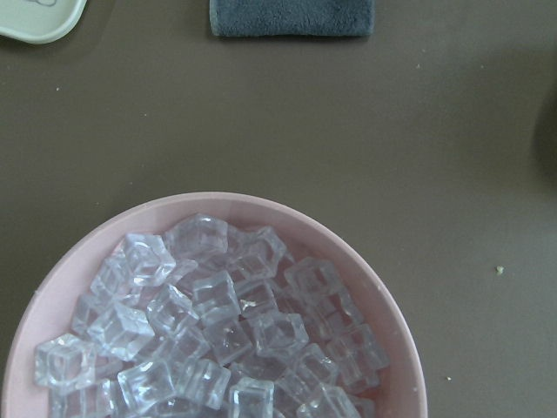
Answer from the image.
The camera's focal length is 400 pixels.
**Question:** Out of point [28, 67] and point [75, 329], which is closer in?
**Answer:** point [75, 329]

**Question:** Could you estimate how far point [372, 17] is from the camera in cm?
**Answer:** 29.6

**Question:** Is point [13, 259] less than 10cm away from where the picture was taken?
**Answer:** No

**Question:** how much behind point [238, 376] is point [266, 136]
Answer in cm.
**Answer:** 6.4

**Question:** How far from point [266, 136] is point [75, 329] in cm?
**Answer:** 17.8

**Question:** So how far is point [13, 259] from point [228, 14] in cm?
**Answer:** 24.6

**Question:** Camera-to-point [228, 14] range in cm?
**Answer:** 30.2

